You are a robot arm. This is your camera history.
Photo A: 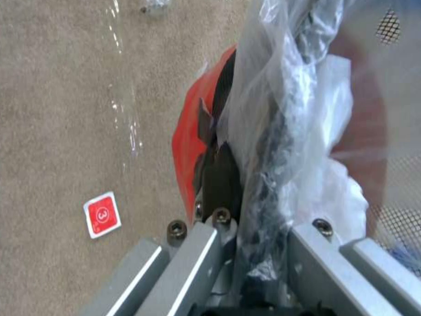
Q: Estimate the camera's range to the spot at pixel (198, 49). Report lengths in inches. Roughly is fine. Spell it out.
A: nineteen inches
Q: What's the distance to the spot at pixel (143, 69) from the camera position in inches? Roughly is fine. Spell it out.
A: seventeen inches
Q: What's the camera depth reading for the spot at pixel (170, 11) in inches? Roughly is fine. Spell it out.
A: nineteen inches
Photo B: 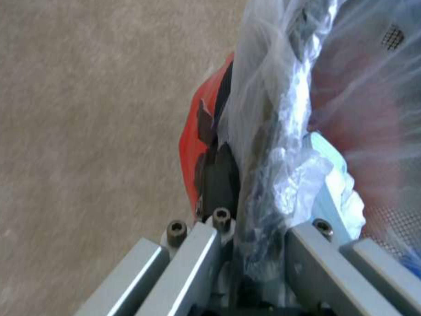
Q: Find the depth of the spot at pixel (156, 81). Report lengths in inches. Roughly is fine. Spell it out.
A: twenty-one inches
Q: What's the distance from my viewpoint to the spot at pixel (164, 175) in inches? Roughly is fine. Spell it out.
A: twenty inches
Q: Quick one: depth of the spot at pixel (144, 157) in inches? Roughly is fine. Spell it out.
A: twenty inches
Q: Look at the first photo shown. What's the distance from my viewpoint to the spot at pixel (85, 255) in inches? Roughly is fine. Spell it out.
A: fifteen inches
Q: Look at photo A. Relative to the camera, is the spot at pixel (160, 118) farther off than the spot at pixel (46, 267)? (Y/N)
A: Y
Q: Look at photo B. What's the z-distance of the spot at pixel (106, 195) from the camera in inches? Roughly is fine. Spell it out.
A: eighteen inches
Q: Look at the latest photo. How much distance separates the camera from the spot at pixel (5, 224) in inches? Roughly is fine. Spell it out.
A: fifteen inches
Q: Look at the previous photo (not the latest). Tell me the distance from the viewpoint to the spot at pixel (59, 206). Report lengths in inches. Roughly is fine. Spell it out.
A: fourteen inches
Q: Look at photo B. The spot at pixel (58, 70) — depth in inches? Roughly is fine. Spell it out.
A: seventeen inches
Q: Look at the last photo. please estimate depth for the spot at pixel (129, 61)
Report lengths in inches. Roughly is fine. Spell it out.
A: twenty inches
